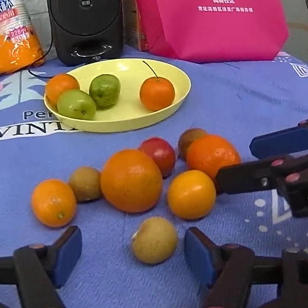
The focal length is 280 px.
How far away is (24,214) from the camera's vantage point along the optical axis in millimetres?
171

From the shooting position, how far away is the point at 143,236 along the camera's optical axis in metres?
0.140

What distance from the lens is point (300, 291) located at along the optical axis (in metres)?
0.064

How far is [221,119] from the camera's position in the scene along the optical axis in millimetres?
301

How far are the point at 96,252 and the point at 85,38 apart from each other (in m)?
0.425

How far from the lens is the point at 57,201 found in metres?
0.163

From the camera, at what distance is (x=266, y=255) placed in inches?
5.68

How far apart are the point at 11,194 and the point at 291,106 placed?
0.324 meters

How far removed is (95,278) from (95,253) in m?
0.017

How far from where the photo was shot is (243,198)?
0.609 ft

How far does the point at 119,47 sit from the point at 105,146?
12.87 inches

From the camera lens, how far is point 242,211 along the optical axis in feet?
0.578

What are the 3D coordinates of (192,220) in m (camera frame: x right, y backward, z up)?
(0.024, -0.171, -0.041)

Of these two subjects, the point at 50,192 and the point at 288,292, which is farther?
the point at 50,192

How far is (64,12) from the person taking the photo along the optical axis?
435 mm

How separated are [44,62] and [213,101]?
1.192ft

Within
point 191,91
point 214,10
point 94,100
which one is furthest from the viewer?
point 214,10

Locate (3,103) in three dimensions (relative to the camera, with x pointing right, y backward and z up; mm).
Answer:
(-214, -360, 74)

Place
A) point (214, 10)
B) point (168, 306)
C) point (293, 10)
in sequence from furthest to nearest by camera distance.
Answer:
point (293, 10), point (214, 10), point (168, 306)

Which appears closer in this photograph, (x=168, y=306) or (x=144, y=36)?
(x=168, y=306)

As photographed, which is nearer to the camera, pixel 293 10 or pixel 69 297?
pixel 69 297

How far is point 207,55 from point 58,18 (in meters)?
0.272

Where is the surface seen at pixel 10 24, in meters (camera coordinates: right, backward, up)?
(-0.263, -0.437, 0.246)
